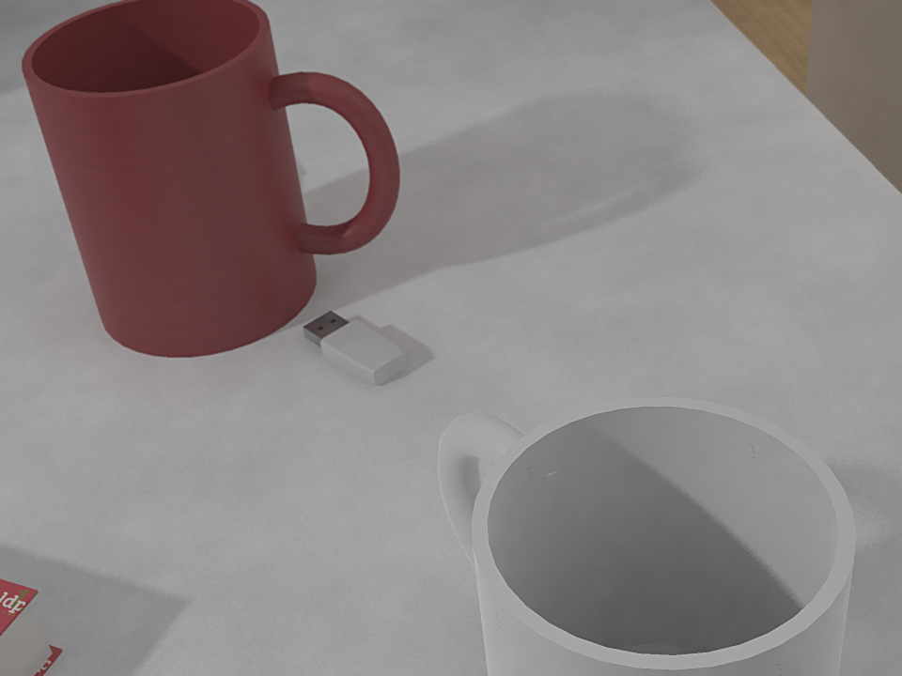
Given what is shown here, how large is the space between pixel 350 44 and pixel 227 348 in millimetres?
237

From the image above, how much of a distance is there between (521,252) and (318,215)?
0.084 meters

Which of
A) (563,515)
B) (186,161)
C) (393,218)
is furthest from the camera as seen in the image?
(393,218)

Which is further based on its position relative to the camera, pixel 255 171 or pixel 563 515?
pixel 255 171

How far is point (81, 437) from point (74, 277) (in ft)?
0.308

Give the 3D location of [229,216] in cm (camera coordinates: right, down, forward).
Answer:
(-6.8, -3.8, 40.1)

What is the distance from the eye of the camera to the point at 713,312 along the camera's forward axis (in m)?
0.419

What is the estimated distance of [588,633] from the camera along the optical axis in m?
0.303

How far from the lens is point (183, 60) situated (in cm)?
44.2

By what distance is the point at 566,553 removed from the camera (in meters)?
0.284

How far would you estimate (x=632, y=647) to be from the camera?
0.309 m

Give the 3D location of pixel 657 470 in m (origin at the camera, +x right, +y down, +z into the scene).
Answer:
(0.044, 0.028, 0.276)

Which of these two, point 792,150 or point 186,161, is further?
point 792,150

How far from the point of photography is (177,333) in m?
0.420

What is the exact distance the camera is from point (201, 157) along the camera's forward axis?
0.386m

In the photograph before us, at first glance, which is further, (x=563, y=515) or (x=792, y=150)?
(x=792, y=150)

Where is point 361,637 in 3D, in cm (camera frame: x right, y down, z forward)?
(-2.2, 7.5, 32.5)

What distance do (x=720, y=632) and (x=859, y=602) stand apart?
0.141 feet

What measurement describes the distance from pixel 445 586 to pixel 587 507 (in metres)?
0.070

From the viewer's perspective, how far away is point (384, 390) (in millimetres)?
403

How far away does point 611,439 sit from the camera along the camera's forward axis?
0.270 m

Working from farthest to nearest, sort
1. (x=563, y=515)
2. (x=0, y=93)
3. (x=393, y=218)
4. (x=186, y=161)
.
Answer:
(x=0, y=93) > (x=393, y=218) > (x=186, y=161) > (x=563, y=515)

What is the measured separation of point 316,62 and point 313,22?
0.048 meters
